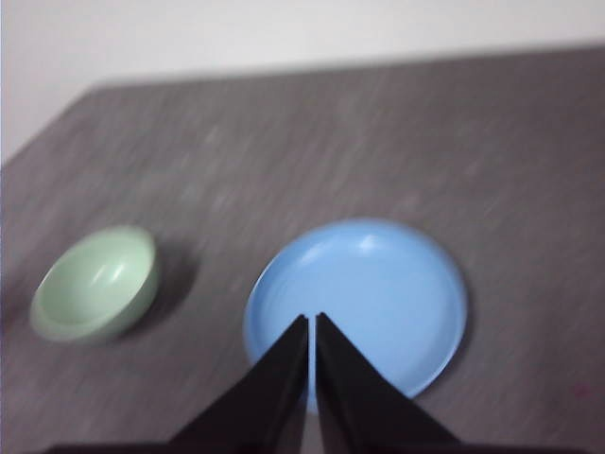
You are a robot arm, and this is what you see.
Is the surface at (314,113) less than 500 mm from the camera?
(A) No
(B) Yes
(A) No
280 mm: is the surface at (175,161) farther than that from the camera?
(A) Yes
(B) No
(A) Yes
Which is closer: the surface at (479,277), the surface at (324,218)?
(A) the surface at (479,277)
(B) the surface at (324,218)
(A) the surface at (479,277)
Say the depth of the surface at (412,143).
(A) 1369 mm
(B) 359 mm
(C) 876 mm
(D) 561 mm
(D) 561 mm
